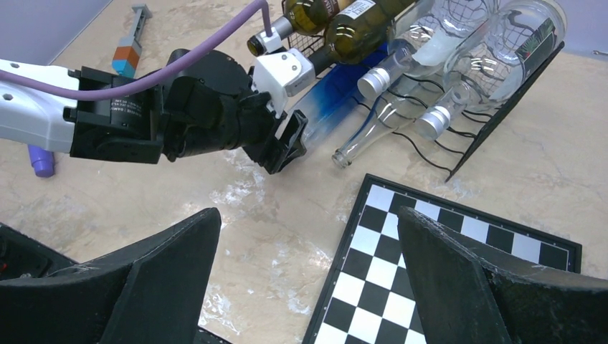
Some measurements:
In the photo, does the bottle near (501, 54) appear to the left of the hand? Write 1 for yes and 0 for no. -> 0
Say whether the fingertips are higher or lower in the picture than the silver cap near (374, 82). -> lower
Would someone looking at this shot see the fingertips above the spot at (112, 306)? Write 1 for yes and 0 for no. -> 1
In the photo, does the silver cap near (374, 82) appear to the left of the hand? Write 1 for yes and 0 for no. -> 0
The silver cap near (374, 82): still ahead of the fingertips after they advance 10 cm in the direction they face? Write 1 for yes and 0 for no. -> 1
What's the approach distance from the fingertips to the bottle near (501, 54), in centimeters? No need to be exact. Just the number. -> 28
